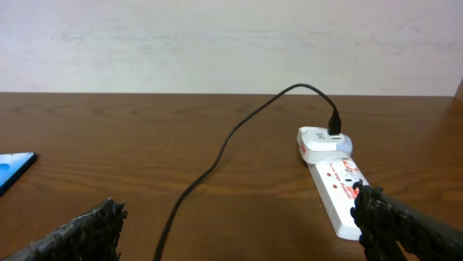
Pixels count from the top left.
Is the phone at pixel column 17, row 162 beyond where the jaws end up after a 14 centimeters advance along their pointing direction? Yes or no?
yes
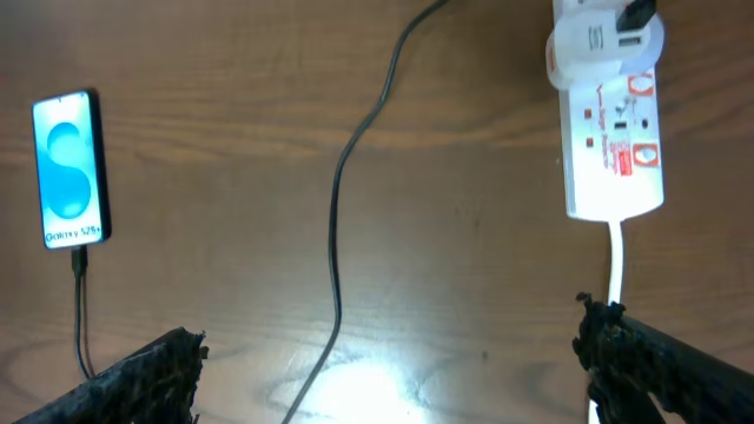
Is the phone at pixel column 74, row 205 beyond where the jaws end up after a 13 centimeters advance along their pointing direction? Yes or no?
yes
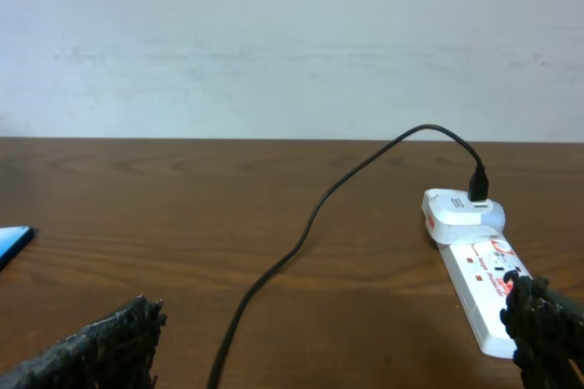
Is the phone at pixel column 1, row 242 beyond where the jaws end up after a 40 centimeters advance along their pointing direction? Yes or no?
no
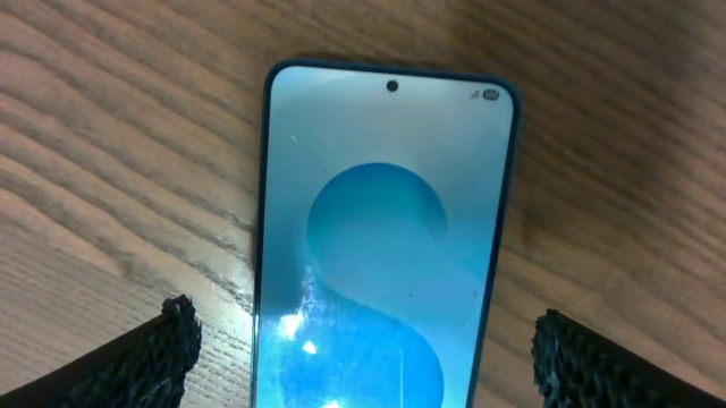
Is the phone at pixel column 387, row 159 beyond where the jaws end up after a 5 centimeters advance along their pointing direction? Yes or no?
no
